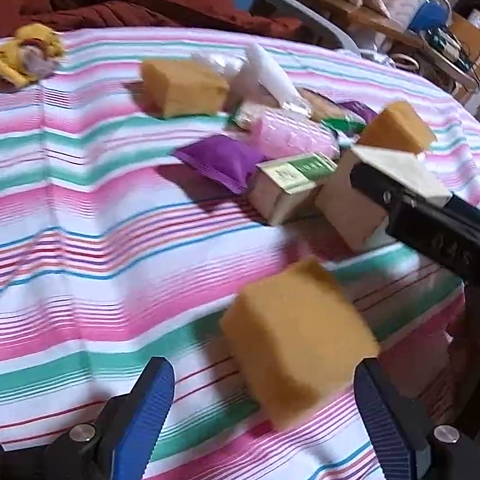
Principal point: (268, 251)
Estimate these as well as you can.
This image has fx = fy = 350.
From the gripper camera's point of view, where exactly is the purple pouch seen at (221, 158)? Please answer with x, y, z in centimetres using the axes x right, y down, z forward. (-2.6, -7.0, 21.5)
